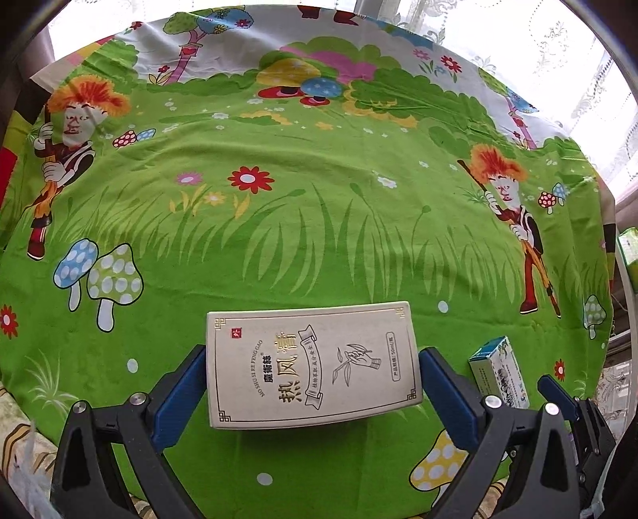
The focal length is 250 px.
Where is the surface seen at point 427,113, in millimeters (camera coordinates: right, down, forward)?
(167, -241, 277)

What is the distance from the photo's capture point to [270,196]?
0.193 meters

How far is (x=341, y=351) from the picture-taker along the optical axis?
10.3 centimetres

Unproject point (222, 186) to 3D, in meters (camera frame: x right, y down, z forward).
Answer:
(-0.079, -0.077, 0.191)

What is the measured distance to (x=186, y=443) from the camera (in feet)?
0.368

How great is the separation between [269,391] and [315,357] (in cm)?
2.4

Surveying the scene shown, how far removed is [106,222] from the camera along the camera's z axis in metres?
0.156

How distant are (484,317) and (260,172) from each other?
0.779ft

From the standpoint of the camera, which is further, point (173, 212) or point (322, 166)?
point (322, 166)

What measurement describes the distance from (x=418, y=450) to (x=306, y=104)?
0.380 meters

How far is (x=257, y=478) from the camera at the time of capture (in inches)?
4.37

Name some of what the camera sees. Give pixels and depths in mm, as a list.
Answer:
- cloth-covered desk [319, 199]: 198 mm
- beige box [313, 365]: 99 mm

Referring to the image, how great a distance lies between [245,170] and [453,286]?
20.8 centimetres

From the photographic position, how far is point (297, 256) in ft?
0.570

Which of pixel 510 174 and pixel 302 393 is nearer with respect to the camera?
pixel 302 393

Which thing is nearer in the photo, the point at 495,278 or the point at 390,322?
the point at 390,322

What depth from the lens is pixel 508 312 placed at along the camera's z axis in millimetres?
184

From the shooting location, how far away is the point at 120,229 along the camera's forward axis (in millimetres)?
157
